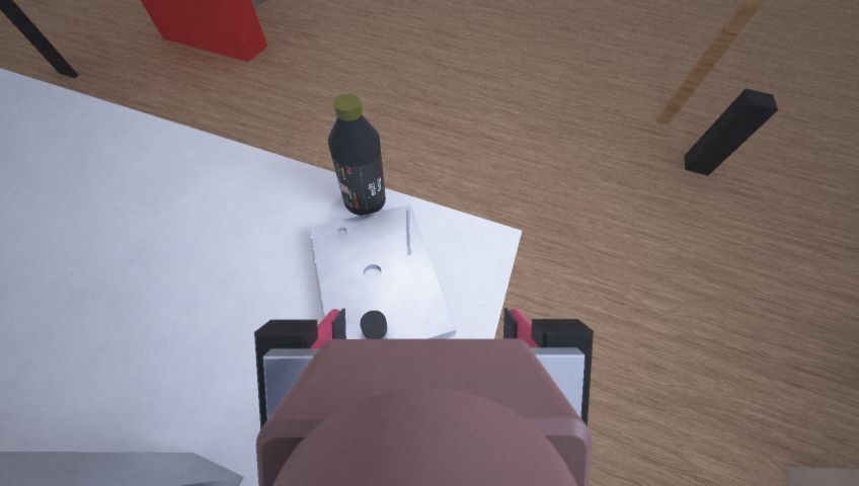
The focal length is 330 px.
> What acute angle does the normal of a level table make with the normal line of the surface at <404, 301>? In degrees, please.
0
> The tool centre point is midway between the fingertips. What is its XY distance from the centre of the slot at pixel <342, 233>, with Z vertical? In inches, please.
9
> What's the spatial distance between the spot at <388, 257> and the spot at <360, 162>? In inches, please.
5
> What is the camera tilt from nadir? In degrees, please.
32
